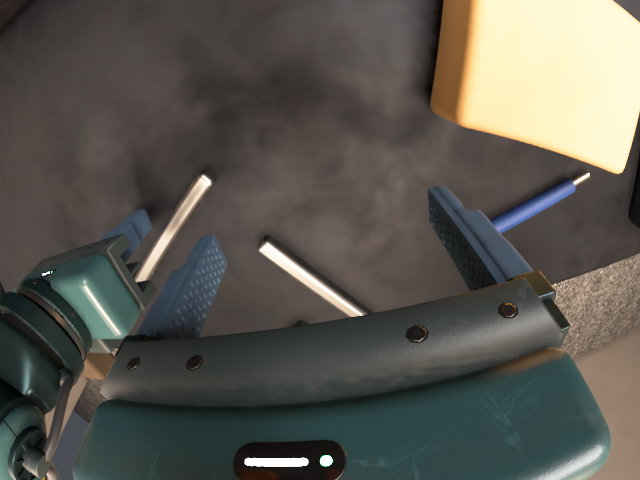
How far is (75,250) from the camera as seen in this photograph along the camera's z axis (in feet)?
0.536

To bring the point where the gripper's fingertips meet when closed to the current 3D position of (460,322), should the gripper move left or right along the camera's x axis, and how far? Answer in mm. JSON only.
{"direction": "right", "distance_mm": 28}

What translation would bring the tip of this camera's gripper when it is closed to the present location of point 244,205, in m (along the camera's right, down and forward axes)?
(-0.063, -0.022, 0.092)

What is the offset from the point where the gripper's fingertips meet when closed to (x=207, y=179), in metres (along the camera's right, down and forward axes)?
(-0.086, -0.040, 0.065)

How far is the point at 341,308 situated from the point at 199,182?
0.553 ft

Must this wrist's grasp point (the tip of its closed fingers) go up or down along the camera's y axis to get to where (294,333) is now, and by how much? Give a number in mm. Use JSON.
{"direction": "down", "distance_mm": 27}

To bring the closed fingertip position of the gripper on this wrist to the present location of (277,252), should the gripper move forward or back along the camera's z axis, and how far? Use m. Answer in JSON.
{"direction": "forward", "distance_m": 0.097}

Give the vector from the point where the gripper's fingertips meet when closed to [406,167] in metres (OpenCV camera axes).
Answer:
(0.066, -0.050, 0.072)

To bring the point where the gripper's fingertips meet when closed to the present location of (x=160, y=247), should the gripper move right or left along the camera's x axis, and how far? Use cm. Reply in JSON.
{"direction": "left", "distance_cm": 14.5}

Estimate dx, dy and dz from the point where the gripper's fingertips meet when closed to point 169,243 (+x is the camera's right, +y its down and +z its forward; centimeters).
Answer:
(-13.5, 0.9, 9.6)

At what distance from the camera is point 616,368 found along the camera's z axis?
1.263 metres

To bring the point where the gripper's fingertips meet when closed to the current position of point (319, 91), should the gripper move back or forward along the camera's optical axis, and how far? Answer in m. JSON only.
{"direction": "forward", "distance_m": 0.044}

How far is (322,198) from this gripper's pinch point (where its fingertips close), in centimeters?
9.2

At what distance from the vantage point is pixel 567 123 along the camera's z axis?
0.140 metres

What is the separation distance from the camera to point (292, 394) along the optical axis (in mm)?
52

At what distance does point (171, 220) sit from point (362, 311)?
7.62 inches

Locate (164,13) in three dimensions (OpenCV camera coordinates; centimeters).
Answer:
(-11.5, -16.8, 16.1)

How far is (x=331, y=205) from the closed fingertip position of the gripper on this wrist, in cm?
9.4

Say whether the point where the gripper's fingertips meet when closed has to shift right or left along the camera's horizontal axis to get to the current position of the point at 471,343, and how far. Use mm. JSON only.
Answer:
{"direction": "right", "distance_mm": 29}
